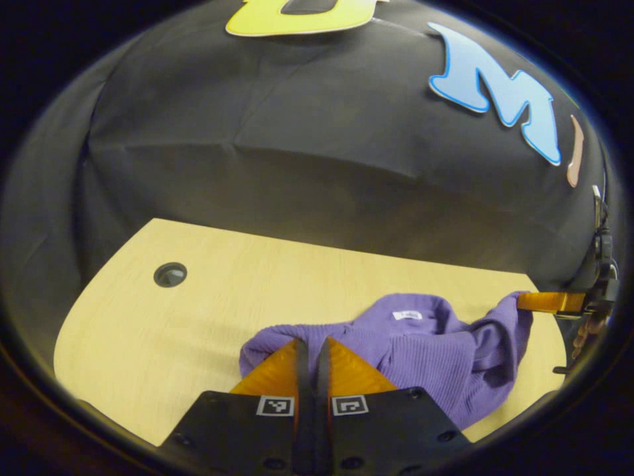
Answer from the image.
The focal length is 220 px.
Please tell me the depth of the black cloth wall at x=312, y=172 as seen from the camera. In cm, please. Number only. 36.7
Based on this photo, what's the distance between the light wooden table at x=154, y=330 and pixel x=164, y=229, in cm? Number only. 28.5
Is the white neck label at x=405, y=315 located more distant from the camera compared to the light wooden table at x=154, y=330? Yes
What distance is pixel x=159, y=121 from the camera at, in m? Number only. 0.314
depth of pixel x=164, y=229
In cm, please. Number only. 39.2
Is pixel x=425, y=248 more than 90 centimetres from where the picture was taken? No
